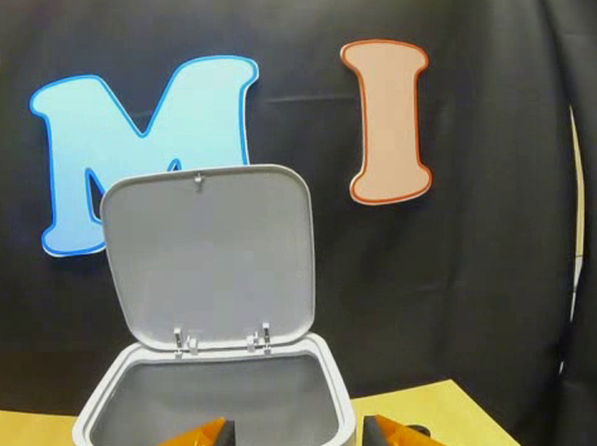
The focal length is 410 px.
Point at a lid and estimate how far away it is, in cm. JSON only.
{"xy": [207, 226], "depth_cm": 33.4}
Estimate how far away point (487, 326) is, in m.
0.69
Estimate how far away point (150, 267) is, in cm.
34.3
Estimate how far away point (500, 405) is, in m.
0.71
